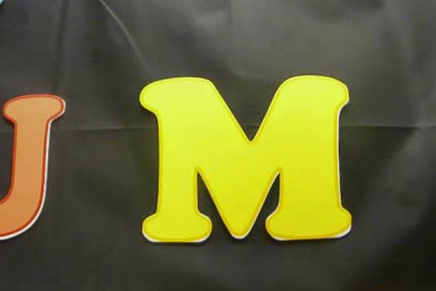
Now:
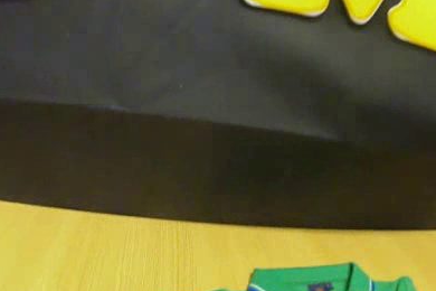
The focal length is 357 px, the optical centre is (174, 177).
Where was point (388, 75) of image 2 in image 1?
[273, 271]
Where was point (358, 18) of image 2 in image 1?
[238, 235]
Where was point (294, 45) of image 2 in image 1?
[191, 266]
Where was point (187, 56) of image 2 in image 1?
[113, 282]
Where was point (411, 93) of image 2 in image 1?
[302, 277]
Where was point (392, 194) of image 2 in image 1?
out of view
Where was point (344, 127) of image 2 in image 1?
out of view
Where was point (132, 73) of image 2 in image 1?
out of view
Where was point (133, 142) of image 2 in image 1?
out of view
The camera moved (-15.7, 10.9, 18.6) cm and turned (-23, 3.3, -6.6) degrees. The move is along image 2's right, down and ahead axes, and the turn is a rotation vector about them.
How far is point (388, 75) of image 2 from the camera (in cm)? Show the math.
Match in image 1: (273, 271)
Lens distortion: too large to triangulate
Estimated depth ≈ 38.9 cm
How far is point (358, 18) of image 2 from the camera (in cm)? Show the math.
Match in image 1: (238, 235)
Lens distortion: too large to triangulate
Estimated depth ≈ 35.9 cm
